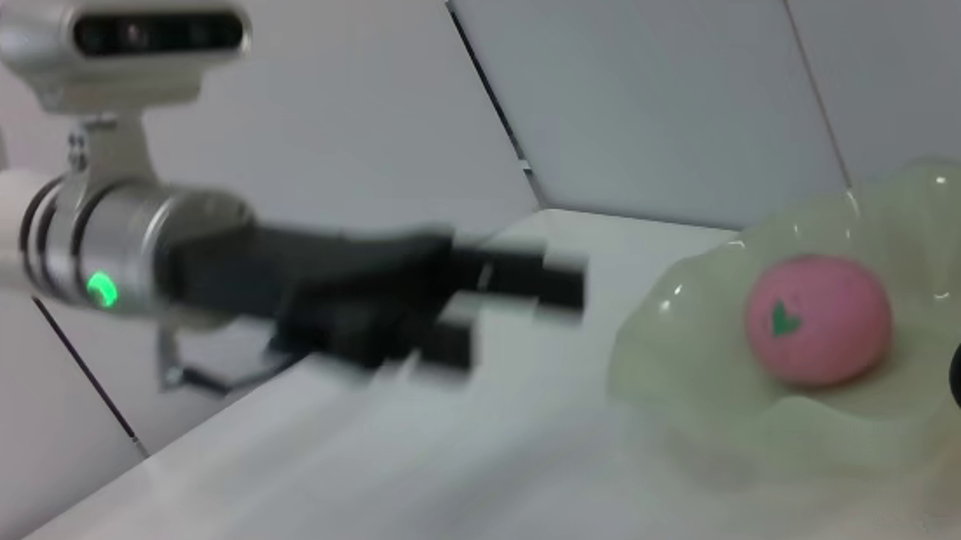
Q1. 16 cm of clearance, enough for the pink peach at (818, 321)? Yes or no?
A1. yes

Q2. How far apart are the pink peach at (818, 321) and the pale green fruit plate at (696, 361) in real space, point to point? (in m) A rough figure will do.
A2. roughly 0.07 m

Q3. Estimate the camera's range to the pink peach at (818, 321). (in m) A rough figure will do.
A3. roughly 0.48 m

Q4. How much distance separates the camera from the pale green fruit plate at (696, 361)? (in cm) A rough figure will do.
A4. roughly 54 cm

